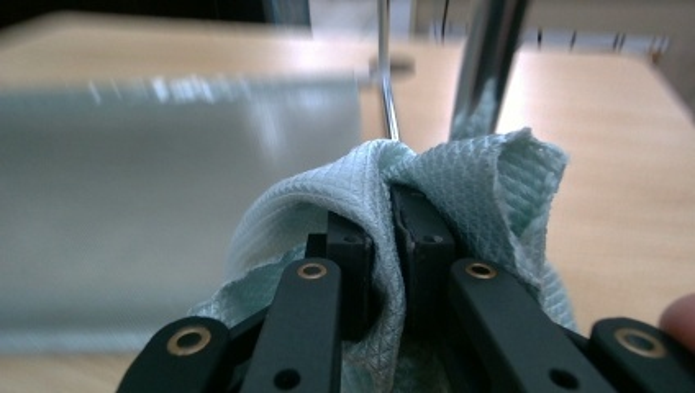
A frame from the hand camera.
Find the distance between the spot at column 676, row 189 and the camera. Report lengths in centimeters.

22.3 centimeters.

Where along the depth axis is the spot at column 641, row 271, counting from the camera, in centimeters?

18.0 centimeters.

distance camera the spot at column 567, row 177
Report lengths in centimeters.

23.4 centimeters.

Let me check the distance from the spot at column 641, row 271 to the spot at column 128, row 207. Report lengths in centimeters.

29.7 centimeters.

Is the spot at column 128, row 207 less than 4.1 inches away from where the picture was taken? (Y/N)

N.

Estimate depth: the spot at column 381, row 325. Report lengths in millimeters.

80 millimeters.

